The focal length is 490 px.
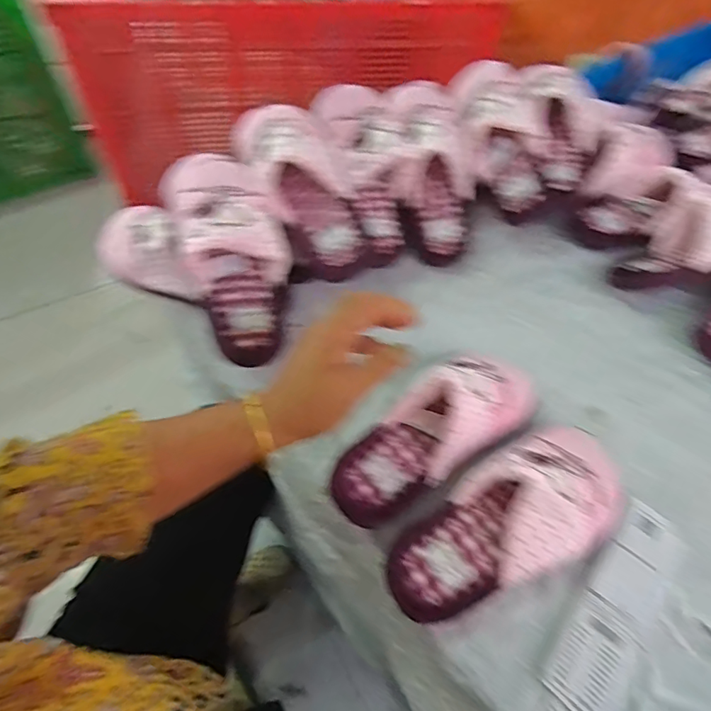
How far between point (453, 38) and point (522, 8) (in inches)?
12.02

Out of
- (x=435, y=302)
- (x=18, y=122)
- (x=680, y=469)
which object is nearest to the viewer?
(x=680, y=469)

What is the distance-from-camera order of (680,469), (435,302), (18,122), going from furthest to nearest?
1. (18,122)
2. (435,302)
3. (680,469)

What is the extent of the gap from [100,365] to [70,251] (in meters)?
0.637

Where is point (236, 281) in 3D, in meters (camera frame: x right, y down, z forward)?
(-0.122, -0.076, 0.502)

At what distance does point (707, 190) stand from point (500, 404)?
0.430 m

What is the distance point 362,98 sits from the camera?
0.627 m

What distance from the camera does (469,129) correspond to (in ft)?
2.041

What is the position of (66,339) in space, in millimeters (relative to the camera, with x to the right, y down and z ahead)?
(-668, -37, 1128)

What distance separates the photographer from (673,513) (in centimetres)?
46.7

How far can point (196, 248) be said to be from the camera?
0.476 metres

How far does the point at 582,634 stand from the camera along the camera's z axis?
39.6cm

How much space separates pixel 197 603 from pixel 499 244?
0.586 metres

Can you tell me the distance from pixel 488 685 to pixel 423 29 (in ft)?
4.442

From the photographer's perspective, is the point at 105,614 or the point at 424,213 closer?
the point at 105,614

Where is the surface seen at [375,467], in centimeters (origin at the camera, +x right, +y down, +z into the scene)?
(1.8, 9.9, 43.2)

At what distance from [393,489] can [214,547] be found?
0.291 m

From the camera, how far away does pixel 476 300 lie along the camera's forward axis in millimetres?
619

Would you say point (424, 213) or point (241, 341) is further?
point (424, 213)

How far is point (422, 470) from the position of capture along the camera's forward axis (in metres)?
0.439

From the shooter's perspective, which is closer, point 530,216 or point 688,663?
point 688,663

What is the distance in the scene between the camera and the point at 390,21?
1193 millimetres

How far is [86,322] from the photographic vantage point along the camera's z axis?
115.6 centimetres
